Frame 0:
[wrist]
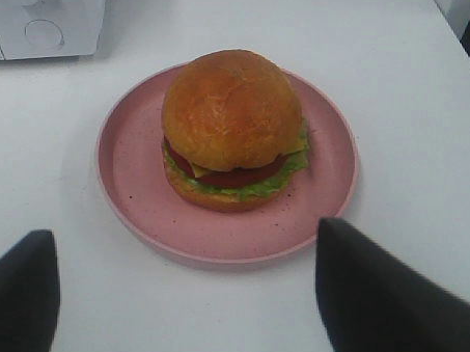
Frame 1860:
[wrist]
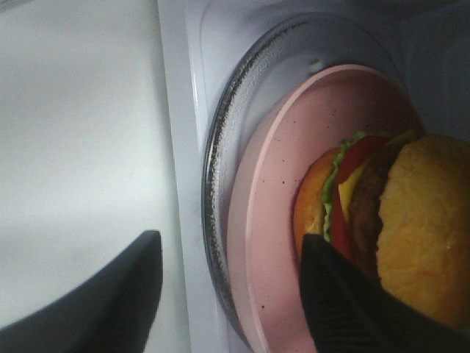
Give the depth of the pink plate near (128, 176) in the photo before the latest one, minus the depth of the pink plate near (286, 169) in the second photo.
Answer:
0.197 m.
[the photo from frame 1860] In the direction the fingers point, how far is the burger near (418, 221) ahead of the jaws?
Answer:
Around 0.034 m.
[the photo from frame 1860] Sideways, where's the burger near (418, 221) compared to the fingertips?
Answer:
Right: 0.078 m.
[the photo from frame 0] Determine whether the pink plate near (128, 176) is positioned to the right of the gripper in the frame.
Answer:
No.
